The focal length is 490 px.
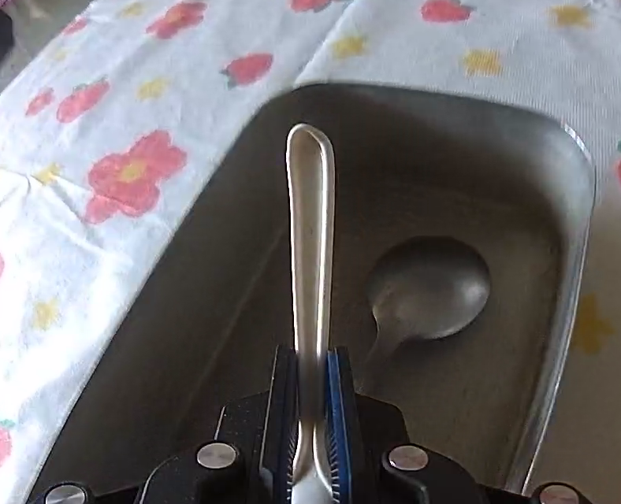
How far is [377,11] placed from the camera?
0.299m

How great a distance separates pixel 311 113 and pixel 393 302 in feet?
0.259

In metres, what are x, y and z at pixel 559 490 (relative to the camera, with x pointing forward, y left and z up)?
(0.068, -0.043, -0.041)

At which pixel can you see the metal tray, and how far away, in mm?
(565,152), 140 mm

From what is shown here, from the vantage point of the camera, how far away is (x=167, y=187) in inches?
9.86

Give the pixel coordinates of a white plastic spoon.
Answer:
[310,215]

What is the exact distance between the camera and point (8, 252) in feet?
0.850

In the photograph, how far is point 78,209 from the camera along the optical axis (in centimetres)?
26.1

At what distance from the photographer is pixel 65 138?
31.0 cm

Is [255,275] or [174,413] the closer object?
[174,413]

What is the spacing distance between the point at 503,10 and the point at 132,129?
0.833 feet

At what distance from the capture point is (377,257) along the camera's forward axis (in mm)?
193

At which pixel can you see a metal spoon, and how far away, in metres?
(428, 291), 0.176 metres

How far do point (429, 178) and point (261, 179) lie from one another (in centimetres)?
6.9

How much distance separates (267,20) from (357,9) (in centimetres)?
6.7

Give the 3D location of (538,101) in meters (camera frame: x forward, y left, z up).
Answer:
(0.220, -0.117, 0.076)

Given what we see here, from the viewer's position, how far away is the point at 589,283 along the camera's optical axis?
0.541 ft

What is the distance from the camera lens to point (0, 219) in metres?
0.281

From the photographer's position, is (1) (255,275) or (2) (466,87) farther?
(2) (466,87)

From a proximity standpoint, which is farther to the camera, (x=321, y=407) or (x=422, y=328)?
(x=422, y=328)
